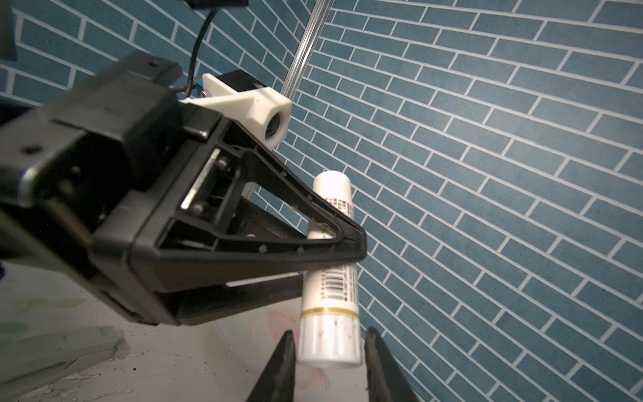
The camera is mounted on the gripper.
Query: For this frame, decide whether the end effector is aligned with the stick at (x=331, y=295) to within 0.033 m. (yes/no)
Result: yes
